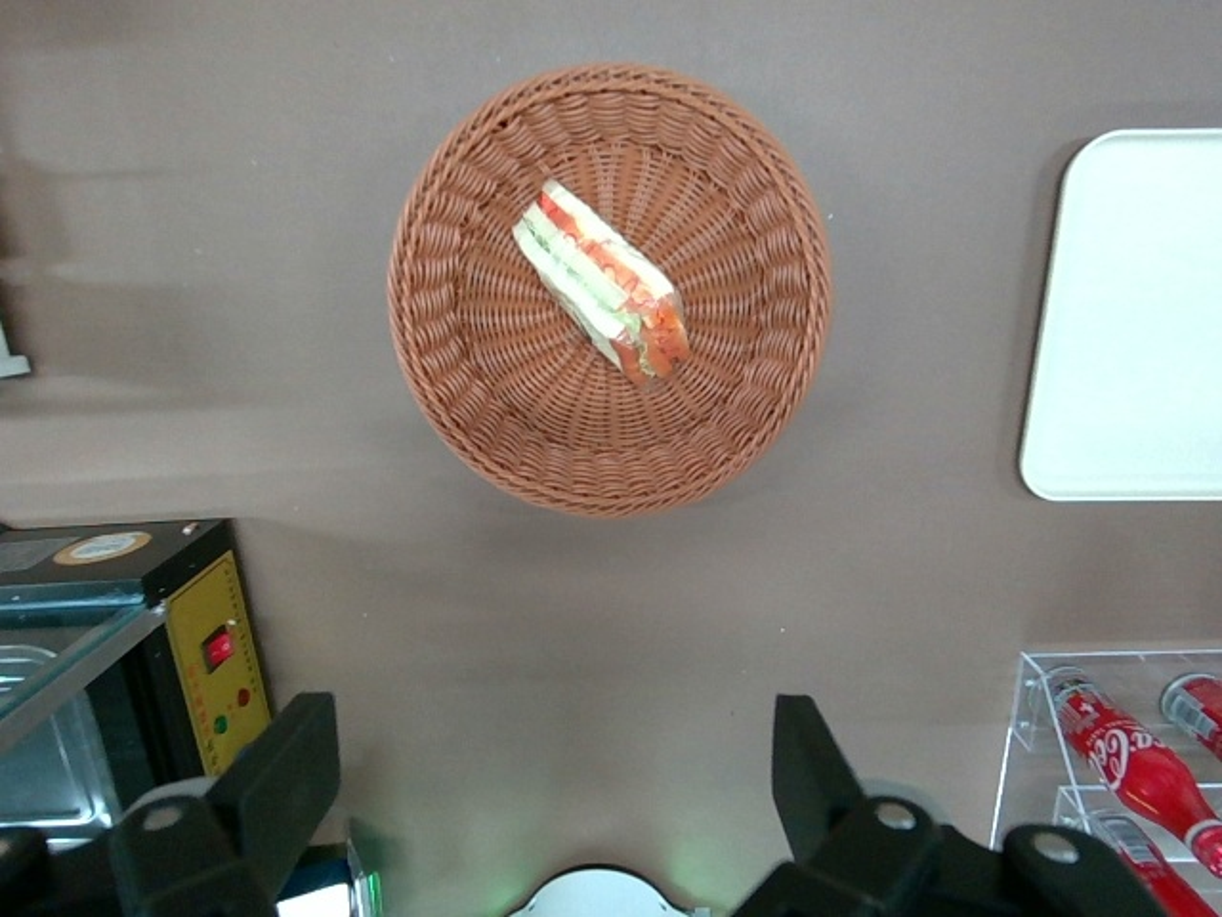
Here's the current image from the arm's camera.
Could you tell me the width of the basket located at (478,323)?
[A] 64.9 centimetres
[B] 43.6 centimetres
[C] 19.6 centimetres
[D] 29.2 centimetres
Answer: D
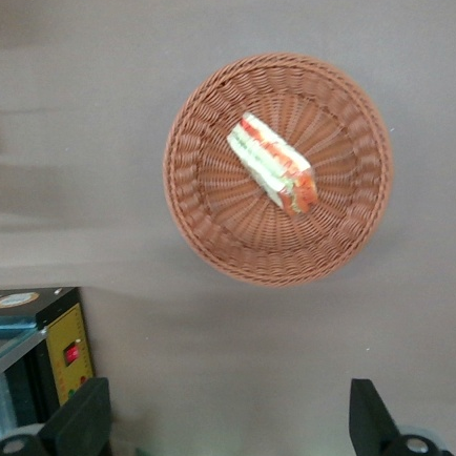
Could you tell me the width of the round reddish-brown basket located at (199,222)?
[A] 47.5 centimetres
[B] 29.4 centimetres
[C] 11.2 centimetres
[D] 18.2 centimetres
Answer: B
